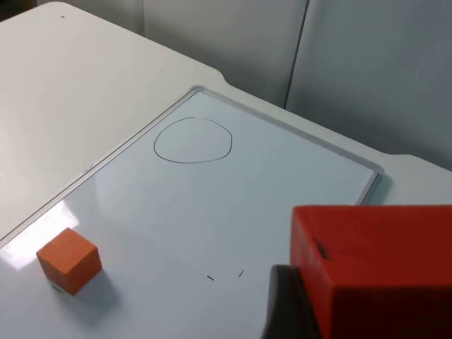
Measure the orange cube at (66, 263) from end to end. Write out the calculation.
Real size ≈ 7.0 cm
Edges: (49, 279), (90, 242)
Size in the image = √((90 − 49)² + (279 − 242)²) = 55 px
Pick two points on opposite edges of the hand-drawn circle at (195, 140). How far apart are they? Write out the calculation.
Real size ≈ 13.2 cm
Edges: (155, 140), (232, 140)
Size in the image = 232 − 155 = 77 px
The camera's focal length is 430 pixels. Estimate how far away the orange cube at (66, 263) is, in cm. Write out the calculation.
Distance = focal length × real size ÷ size in the image = 430 × 7.0 ÷ 55 = 54.7 cm
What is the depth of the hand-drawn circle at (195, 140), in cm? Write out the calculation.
Distance = focal length × real size ÷ size in the image = 430 × 13.2 ÷ 77 = 73.7 cm
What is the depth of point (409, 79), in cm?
73.5
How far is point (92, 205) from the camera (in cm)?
63.0
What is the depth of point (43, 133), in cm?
73.1
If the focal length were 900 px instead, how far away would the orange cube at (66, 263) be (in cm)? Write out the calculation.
Distance = focal length × real size ÷ size in the image = 900 × 7.0 ÷ 55 = 114.5 cm
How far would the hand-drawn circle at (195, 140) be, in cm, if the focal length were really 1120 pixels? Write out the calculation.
Distance = focal length × real size ÷ size in the image = 1120 × 13.2 ÷ 77 = 192.0 cm
